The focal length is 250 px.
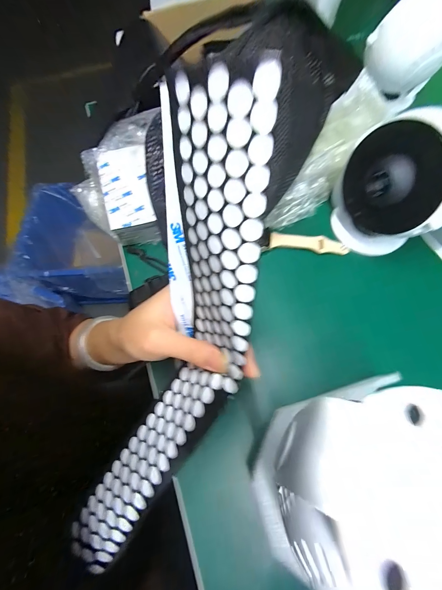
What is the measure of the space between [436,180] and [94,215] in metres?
0.350

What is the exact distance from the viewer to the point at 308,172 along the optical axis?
274 mm

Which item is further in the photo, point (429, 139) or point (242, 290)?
point (429, 139)

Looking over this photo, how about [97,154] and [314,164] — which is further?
[97,154]

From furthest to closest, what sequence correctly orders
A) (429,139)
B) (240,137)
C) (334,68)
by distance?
(334,68), (429,139), (240,137)

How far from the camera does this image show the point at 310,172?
0.274 m

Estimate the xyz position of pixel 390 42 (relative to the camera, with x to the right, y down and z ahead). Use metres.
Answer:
(0.222, -0.330, 0.326)

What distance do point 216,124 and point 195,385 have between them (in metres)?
0.149

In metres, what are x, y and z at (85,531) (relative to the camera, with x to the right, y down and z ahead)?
(-0.097, 0.170, 0.179)

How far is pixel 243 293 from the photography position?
12.7 cm

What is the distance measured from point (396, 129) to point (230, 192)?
0.208m

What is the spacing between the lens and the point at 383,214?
24.5cm

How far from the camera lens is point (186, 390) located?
0.574 ft

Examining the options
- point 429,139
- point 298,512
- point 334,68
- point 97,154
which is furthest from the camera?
point 97,154

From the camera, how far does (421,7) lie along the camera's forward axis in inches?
11.89

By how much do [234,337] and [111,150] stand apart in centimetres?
30.3

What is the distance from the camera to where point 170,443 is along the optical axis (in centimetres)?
16.4

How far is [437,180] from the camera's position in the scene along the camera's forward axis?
0.655ft

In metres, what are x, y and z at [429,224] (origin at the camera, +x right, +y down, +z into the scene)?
(0.182, -0.061, 0.218)

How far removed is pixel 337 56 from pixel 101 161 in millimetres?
283

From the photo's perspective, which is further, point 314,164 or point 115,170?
point 115,170

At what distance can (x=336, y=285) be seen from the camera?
0.288 metres

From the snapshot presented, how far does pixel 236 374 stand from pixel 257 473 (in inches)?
3.66
